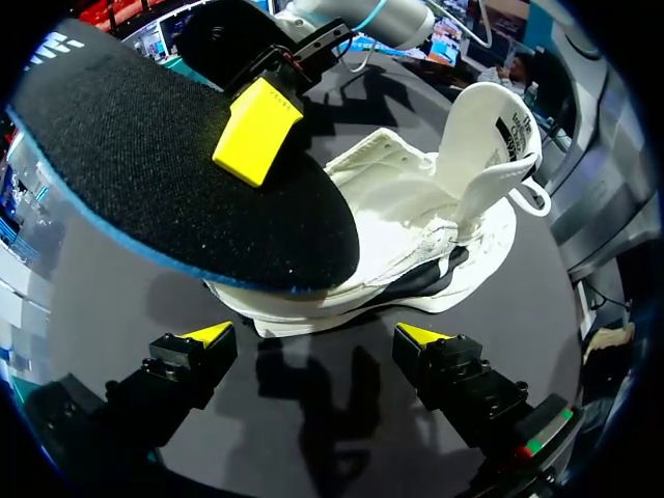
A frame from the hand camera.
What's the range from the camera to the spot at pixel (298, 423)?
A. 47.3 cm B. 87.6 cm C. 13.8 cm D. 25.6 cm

C

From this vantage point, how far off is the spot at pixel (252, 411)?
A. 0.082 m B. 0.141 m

B

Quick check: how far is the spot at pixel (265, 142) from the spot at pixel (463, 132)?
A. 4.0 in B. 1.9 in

A

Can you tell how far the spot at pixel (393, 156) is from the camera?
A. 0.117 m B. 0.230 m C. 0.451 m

A

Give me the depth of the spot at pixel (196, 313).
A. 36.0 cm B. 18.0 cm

B

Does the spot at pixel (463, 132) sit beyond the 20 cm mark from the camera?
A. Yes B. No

B

